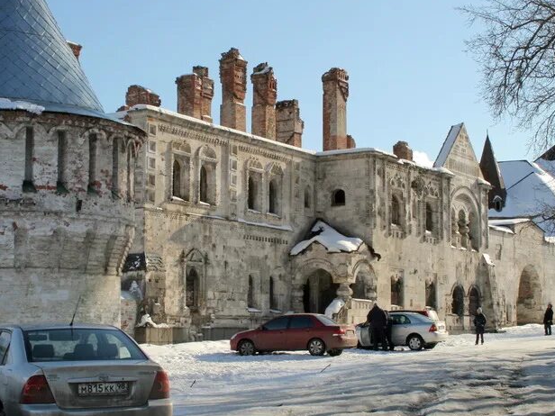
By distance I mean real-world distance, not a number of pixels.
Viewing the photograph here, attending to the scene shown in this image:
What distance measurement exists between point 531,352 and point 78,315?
1337 cm

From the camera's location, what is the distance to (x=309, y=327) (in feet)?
94.2

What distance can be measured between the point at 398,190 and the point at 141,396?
3583 centimetres

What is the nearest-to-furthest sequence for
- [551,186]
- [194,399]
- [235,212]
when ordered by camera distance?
[194,399] < [235,212] < [551,186]

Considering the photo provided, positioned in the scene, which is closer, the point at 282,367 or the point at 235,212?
the point at 282,367

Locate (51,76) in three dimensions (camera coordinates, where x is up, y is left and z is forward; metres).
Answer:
(3.28, 5.60, 24.74)

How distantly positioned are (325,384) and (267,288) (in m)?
20.5

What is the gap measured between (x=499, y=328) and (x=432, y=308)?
5.36 metres

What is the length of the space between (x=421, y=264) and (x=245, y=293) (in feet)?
37.4

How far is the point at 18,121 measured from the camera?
2359 cm

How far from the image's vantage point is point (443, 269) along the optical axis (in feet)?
159

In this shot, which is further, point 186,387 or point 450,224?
point 450,224

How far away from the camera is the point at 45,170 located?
23.7m

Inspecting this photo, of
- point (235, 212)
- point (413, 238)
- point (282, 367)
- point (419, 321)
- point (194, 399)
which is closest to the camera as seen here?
point (194, 399)

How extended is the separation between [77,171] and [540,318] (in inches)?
1626

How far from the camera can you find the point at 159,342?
109 feet

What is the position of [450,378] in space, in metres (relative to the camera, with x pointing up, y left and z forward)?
(-3.30, -3.35, 19.29)

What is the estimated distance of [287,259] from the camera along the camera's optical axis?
41170 mm

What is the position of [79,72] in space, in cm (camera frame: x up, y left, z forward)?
(350, 510, 2571)

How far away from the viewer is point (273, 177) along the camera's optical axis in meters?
41.3

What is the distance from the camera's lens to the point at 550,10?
68.8ft

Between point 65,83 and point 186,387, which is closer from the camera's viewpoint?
point 186,387

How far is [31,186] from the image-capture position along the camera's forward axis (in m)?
23.7
